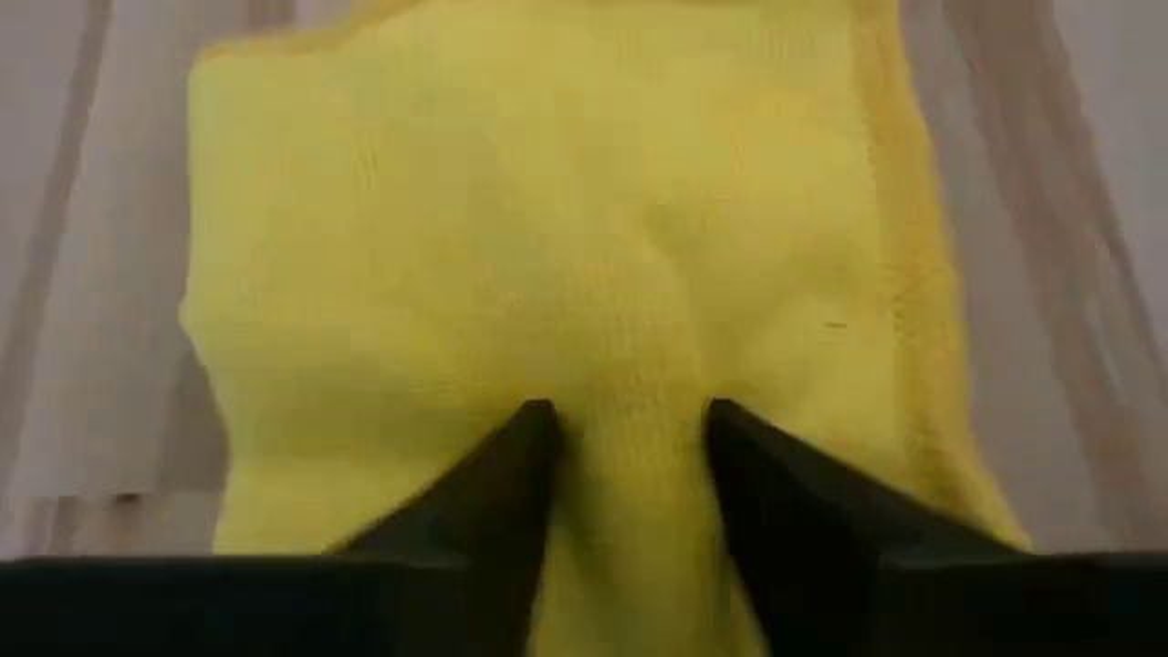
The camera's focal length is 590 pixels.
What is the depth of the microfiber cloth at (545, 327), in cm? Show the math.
True size: about 15.0 cm
Edges: (189, 331), (959, 323)
Size in pixels = sqrt((959 - 189)^2 + (331 - 323)^2) = 770 px
Distance from the camera = focal length * true size / size in pixels = 590 * 15.0 / 770 = 11.5 cm
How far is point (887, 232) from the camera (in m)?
0.118
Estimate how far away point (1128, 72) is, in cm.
11.5
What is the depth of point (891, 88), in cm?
12.4
